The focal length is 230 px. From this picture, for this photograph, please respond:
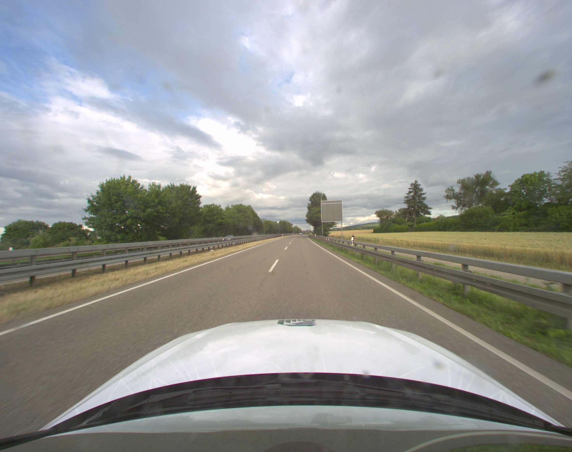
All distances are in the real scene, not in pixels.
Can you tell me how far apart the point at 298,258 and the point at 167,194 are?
2634 centimetres

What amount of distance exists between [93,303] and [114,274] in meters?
4.44

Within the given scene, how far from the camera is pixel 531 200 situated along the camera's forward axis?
40133 mm

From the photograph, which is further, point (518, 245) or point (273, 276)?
point (518, 245)

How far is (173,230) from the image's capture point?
3923 cm

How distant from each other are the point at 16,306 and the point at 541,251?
2126cm

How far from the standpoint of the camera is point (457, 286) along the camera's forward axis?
5547 mm

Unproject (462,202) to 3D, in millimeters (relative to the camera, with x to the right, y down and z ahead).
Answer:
(50742, -6505, 65439)

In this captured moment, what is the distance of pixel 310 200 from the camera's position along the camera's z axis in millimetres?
68082

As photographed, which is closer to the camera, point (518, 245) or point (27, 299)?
point (27, 299)

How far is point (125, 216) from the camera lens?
28412 millimetres

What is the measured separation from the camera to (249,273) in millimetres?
8796

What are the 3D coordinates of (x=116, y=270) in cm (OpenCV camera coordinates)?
(-769, 201, 1085)

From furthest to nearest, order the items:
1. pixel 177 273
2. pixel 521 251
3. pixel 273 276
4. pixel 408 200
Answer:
1. pixel 408 200
2. pixel 521 251
3. pixel 177 273
4. pixel 273 276

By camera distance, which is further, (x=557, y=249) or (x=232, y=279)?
(x=557, y=249)

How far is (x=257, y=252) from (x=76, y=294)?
12.8 meters

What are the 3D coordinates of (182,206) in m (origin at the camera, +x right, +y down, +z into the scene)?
(-16.90, -3.07, 38.94)

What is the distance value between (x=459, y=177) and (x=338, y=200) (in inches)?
1834

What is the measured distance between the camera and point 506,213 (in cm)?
3885

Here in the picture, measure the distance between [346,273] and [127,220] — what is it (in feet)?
96.9

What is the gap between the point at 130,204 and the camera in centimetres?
2984

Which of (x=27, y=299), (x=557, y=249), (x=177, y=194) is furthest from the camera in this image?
(x=177, y=194)

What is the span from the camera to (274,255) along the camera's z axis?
51.0ft
